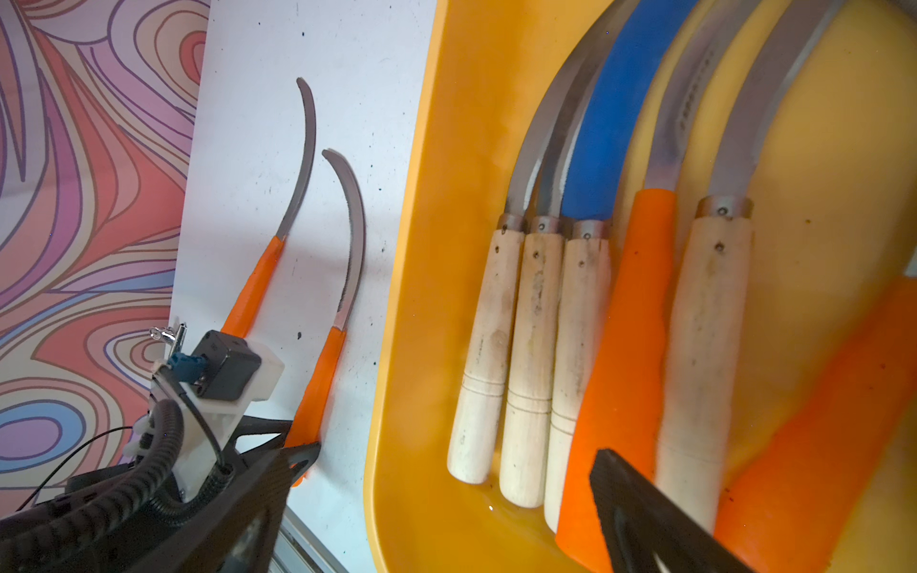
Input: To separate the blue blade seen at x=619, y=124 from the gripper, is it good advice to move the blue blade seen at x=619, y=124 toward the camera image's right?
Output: Yes.
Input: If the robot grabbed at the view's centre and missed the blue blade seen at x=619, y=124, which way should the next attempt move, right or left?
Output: Right.
